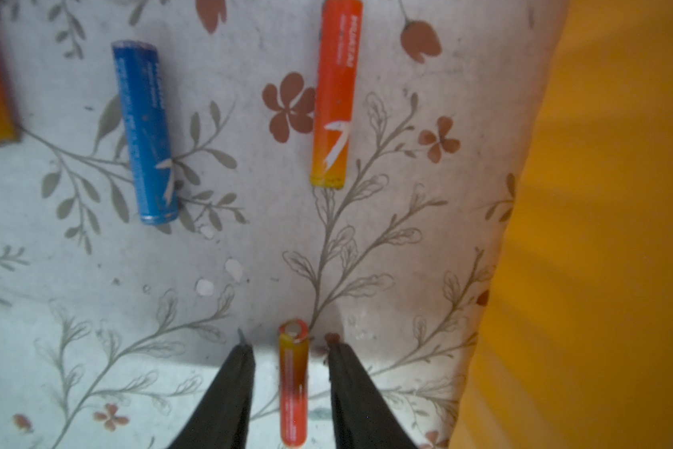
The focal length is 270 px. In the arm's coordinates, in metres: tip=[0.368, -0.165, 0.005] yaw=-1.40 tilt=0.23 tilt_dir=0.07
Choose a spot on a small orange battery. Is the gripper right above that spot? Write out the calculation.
Small orange battery: at (292, 393)
Spot straight below the gripper: (299, 358)
Offset right in the picture ≈ -0.002 m
Offset up in the picture ≈ -0.007 m
Picture right, in the arm's axes = (cos(yaw), sin(yaw)) = (cos(-1.40), sin(-1.40)) = (0.170, -0.985)
Picture up, in the arm's axes = (-sin(yaw), cos(yaw)) = (0.985, 0.170)
Move = offset right * picture right + offset up * picture up = -0.002 * (0.170, -0.985) + (-0.007) * (0.985, 0.170) = (-0.007, 0.001) m
Target = tip + move = (0.368, -0.165) + (-0.007, 0.001) = (0.361, -0.164) m
Length of the move = sqrt((-0.007)^2 + 0.001^2) = 0.007 m
Lined up (within 0.02 m)? 0.007 < 0.02, so yes
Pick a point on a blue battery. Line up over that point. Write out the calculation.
Blue battery: at (147, 131)
Spot straight below the gripper: (299, 358)
Offset right in the picture ≈ -0.041 m
Offset up in the picture ≈ 0.073 m
Picture right, in the arm's axes = (cos(yaw), sin(yaw)) = (cos(-1.40), sin(-1.40)) = (0.170, -0.985)
Picture up, in the arm's axes = (-sin(yaw), cos(yaw)) = (0.985, 0.170)
Move = offset right * picture right + offset up * picture up = -0.041 * (0.170, -0.985) + 0.073 * (0.985, 0.170) = (0.065, 0.053) m
Target = tip + move = (0.368, -0.165) + (0.065, 0.053) = (0.433, -0.112) m
Length of the move = sqrt(0.065^2 + 0.053^2) = 0.084 m
Lined up before moving (within 0.02 m)? 0.084 >= 0.02, so no
